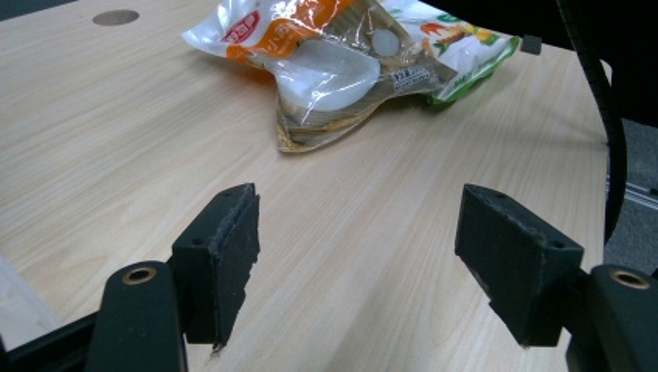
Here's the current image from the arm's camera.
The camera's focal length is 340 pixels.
What's the distance to pixel <357, 326> from the camera position (mm)? Maybe 164 millimetres.
How much farther into the scene does pixel <61, 42> lie than pixel <401, 262> (mm)? Close to 154 millimetres.
Which is farther from the spot the photo was taken from, pixel <22, 81> or pixel <188, 186>? Pixel <22, 81> sits farther back.
depth from camera for pixel <117, 67>
[mm] About 316 millimetres.
